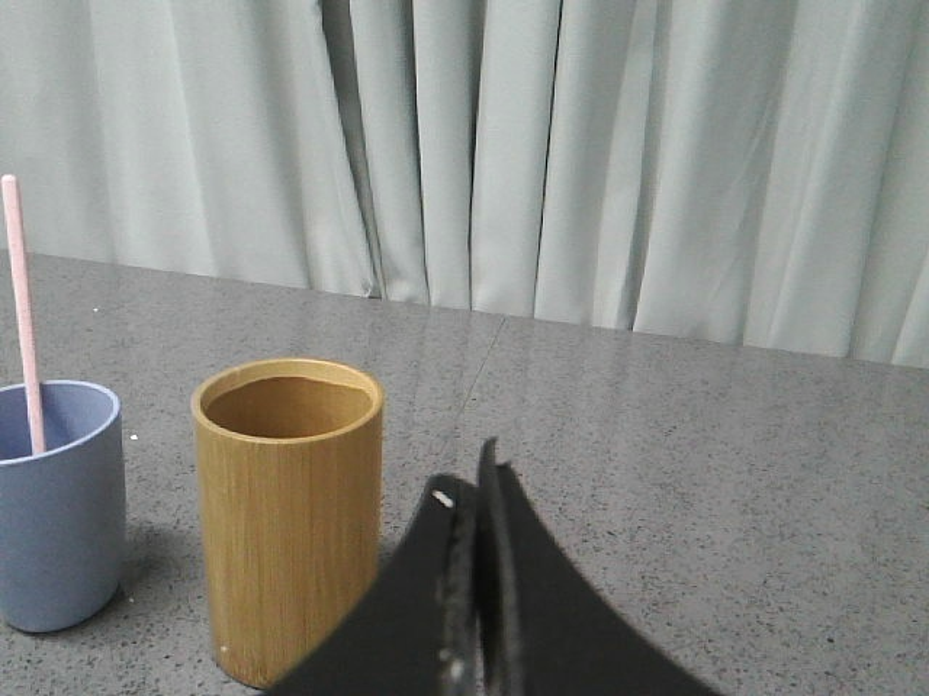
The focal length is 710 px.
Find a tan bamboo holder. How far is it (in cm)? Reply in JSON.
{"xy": [288, 427], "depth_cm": 36.0}
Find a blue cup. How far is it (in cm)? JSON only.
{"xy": [63, 493], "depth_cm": 32.1}
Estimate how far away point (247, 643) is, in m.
0.319
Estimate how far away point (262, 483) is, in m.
0.287
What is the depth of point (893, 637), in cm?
37.9
